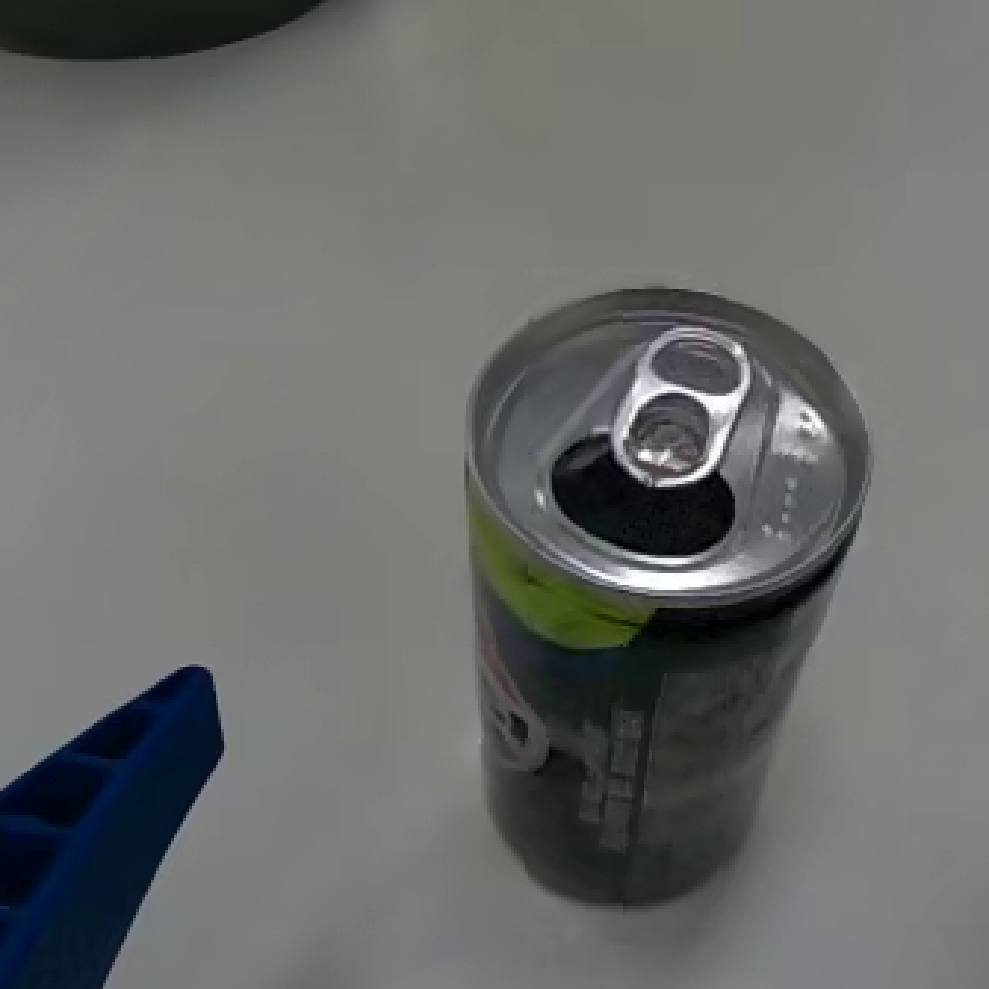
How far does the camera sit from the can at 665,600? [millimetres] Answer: It's about 135 mm away.
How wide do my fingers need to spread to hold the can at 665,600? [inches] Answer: It's about 1.9 in across.
